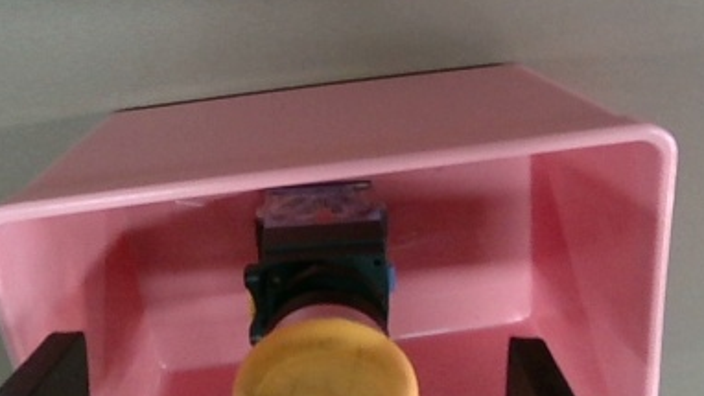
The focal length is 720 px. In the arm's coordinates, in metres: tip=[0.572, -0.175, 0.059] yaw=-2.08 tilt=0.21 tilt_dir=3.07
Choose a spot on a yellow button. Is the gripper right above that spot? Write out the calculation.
Yellow button: pixel (327, 393)
Spot straight below the gripper: (304, 354)
Offset right in the image ≈ 0.003 m
Offset up in the image ≈ 0.004 m
Image right, in the arm's axes = (cos(yaw), sin(yaw)) = (cos(-2.08), sin(-2.08)) = (-0.487, -0.873)
Image up, in the arm's axes = (-sin(yaw), cos(yaw)) = (0.873, -0.487)
Move = offset right × image right + offset up × image up = 0.003 × (-0.487, -0.873) + 0.004 × (0.873, -0.487) = (0.002, -0.005) m
Target = tip + move = (0.572, -0.175) + (0.002, -0.005) = (0.574, -0.180) m
Distance to move = √(0.002² + (-0.005)²) = 0.005 m
Lined up (within 0.02 m)? 0.005 < 0.02, so yes
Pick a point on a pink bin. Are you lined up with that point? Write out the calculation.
Pink bin: pixel (625, 203)
Spot straight below the gripper: (304, 354)
Offset right in the image ≈ 0.076 m
Offset up in the image ≈ 0.031 m
Image right, in the arm's axes = (cos(yaw), sin(yaw)) = (cos(-2.08), sin(-2.08)) = (-0.487, -0.873)
Image up, in the arm's axes = (-sin(yaw), cos(yaw)) = (0.873, -0.487)
Move = offset right × image right + offset up × image up = 0.076 × (-0.487, -0.873) + 0.031 × (0.873, -0.487) = (-0.010, -0.081) m
Target = tip + move = (0.572, -0.175) + (-0.010, -0.081) = (0.562, -0.256) m
Distance to move = √((-0.010)² + (-0.081)²) = 0.082 m
Lined up (within 0.02 m)? 0.082 ≥ 0.02, so no
